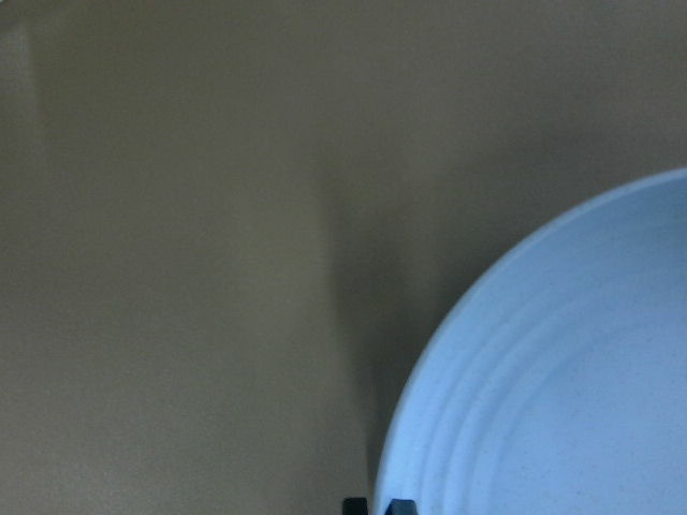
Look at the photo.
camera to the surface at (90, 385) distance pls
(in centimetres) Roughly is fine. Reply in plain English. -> The surface at (90, 385) lies at roughly 17 cm from the camera.
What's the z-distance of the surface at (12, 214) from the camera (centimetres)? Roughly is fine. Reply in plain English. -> The z-distance from the camera to the surface at (12, 214) is 16 cm.
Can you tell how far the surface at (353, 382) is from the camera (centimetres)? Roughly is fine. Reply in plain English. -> The estimated depth of the surface at (353, 382) from the camera is 17 cm.
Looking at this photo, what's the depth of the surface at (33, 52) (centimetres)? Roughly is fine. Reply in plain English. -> The surface at (33, 52) lies at roughly 16 cm from the camera.
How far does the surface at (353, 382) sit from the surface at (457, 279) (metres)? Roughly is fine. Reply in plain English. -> In the real scene, the surface at (457, 279) and the surface at (353, 382) are separated by 0.05 m, point to point.
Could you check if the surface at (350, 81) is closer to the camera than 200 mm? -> Yes.
